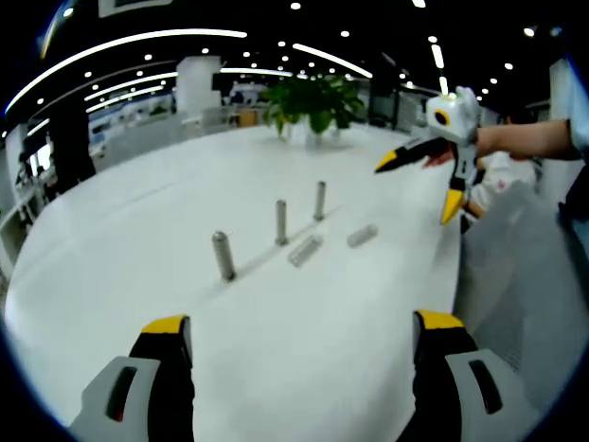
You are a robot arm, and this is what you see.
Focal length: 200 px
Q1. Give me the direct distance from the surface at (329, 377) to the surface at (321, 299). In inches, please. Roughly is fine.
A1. That's roughly 3 inches.

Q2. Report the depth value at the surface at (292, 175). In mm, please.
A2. The depth is 452 millimetres.

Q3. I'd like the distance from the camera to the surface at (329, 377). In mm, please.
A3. Roughly 120 millimetres from the viewpoint.

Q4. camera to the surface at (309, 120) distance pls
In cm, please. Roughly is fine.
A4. About 60 centimetres from the camera.

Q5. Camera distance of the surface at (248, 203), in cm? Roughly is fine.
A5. I'd estimate 34 centimetres.

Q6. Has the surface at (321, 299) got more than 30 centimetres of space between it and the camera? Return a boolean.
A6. false

